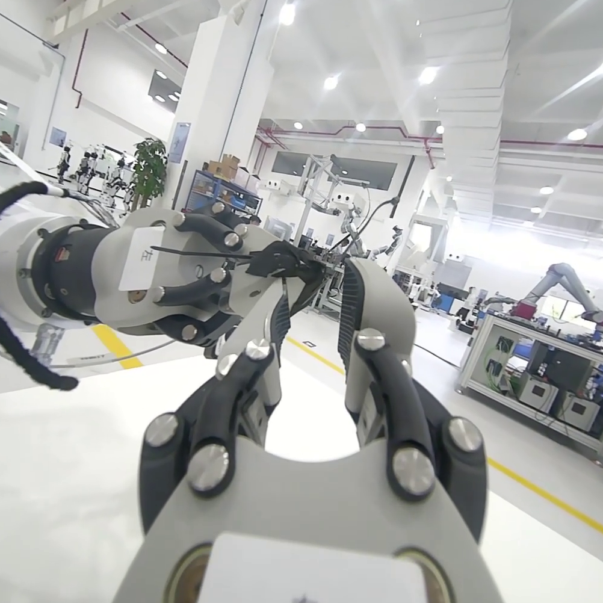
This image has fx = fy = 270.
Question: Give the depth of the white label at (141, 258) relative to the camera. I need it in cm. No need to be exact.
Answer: 15 centimeters

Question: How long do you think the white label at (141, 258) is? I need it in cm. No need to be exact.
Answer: 4 centimeters

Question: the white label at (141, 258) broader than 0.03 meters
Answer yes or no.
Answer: No

